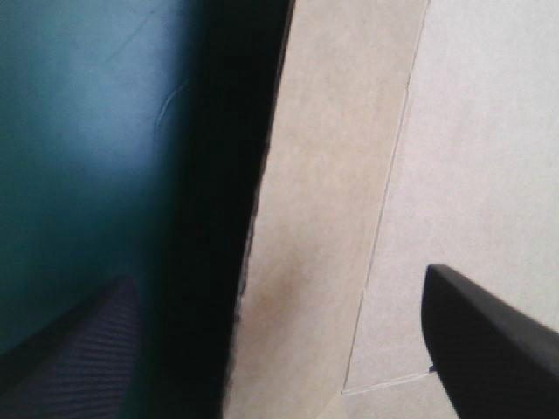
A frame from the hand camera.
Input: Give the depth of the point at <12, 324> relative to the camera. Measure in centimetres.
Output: 12.9 centimetres
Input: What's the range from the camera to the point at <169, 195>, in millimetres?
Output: 146 millimetres
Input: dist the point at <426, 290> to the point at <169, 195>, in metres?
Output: 0.085 metres
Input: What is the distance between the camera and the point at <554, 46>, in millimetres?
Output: 246 millimetres
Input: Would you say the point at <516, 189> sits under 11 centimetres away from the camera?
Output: no
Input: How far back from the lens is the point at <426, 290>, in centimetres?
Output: 11.5 centimetres
